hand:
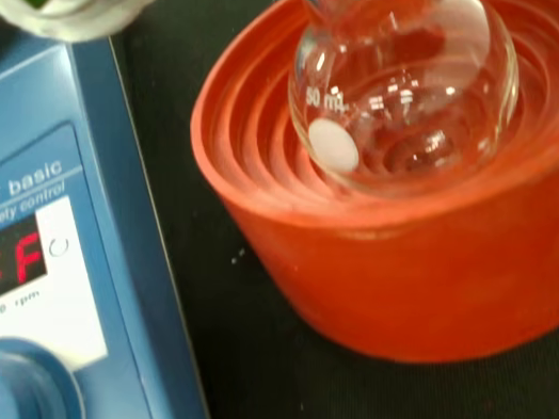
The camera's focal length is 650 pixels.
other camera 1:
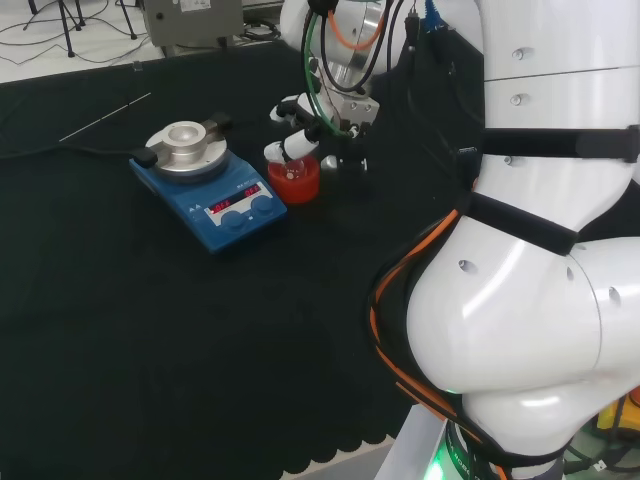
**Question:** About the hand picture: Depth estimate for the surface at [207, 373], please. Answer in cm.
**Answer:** roughly 16.4 cm

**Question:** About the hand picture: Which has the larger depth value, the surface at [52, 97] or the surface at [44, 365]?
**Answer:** the surface at [52, 97]

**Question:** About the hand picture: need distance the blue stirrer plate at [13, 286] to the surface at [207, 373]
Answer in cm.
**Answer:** roughly 5.2 cm

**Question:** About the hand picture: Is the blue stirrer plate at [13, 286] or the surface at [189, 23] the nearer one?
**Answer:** the blue stirrer plate at [13, 286]

